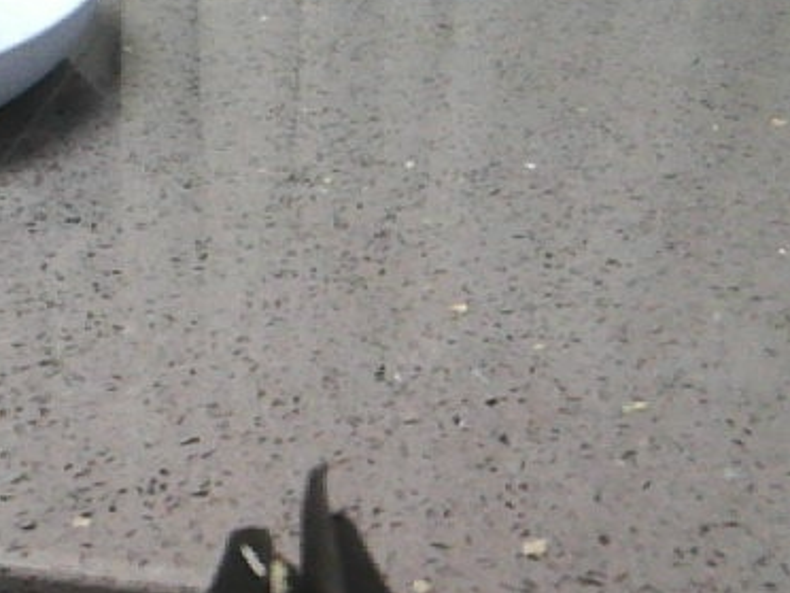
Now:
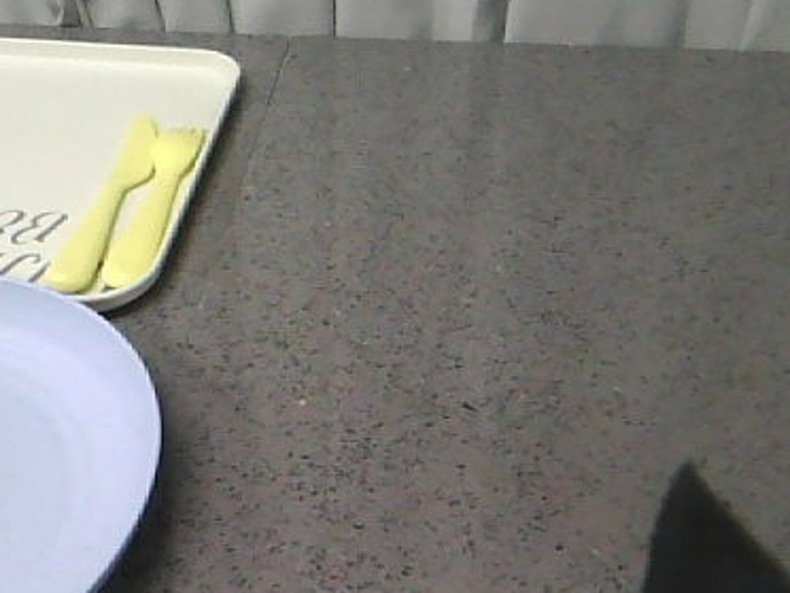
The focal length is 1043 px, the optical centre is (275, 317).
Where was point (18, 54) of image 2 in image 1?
out of view
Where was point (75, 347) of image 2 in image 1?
out of view
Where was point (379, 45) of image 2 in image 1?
out of view
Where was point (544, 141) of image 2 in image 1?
out of view
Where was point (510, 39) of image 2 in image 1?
out of view
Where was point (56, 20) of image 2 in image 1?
out of view
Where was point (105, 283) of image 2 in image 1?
out of view
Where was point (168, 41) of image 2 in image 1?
out of view
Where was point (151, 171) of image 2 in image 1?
out of view
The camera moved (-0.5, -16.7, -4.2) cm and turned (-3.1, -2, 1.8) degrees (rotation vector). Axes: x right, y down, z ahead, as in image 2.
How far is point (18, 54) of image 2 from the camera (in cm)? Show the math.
In image 1: out of view, so can't triangulate
Estimated depth ≈ 67.6 cm
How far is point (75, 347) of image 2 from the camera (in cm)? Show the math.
In image 1: out of view, so can't triangulate
Estimated depth ≈ 42.6 cm
